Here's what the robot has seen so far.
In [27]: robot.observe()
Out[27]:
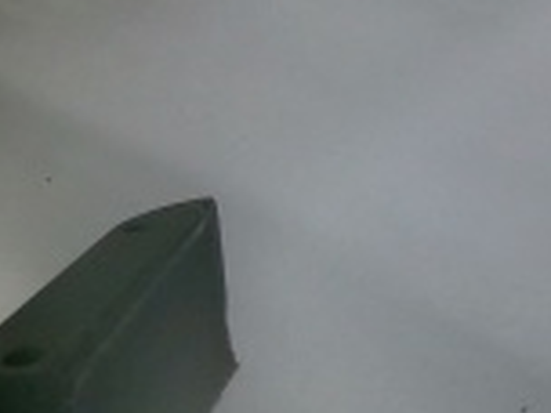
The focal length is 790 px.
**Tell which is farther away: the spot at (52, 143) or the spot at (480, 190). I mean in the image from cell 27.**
The spot at (52, 143) is further away.

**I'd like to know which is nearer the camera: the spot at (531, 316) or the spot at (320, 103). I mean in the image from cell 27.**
The closer one is the spot at (531, 316).

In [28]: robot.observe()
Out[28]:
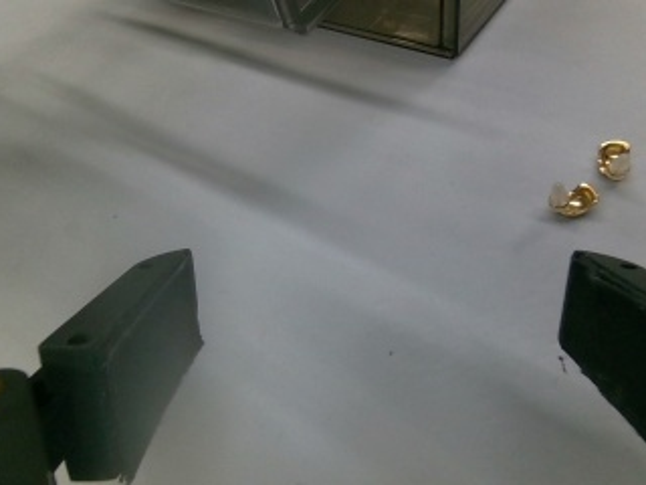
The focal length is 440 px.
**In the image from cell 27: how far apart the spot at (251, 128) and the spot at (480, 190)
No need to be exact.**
I get 6 cm.

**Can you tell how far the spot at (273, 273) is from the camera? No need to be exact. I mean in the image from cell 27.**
It's about 17 cm away.

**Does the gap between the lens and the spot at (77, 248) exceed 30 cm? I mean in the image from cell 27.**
No

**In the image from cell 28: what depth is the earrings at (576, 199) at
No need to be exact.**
14 cm, roughly.

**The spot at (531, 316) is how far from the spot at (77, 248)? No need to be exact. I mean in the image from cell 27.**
~10 cm

